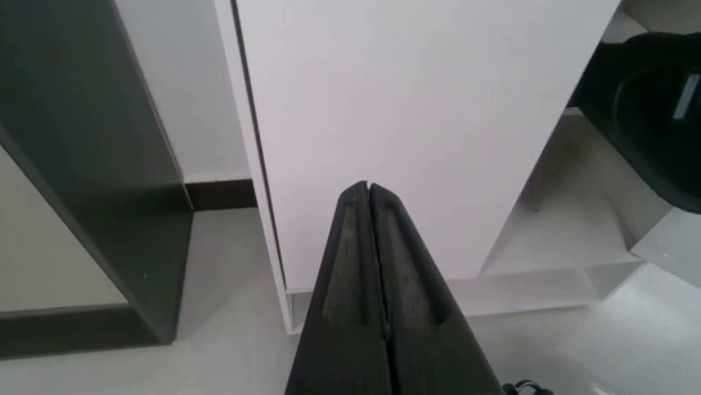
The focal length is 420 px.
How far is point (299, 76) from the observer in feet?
0.96

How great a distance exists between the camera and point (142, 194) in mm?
513

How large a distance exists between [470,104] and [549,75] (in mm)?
60

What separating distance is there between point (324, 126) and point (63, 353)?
50.2 centimetres

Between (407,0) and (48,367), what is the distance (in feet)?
2.06

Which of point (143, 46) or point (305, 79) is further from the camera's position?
point (143, 46)

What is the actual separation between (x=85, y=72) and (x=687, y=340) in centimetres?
84.4

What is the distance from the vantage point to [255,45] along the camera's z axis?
0.27 meters

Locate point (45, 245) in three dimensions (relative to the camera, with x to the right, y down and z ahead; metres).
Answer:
(-0.286, 0.045, 0.379)

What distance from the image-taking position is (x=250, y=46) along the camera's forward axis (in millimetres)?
271

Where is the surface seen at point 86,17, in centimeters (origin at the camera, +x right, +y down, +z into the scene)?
(-26.6, -18.2, 41.8)

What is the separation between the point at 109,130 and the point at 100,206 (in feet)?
0.29

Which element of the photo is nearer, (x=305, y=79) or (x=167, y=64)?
(x=305, y=79)

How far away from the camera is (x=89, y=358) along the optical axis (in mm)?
547

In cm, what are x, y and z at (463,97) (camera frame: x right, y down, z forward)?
(8.5, -7.6, 32.4)

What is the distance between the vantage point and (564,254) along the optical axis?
53.9 cm

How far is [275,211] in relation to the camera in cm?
39.1

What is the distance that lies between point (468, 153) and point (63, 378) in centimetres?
58.0

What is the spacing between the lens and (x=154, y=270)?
0.53 m

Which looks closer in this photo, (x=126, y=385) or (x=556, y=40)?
(x=556, y=40)

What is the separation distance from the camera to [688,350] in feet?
1.98
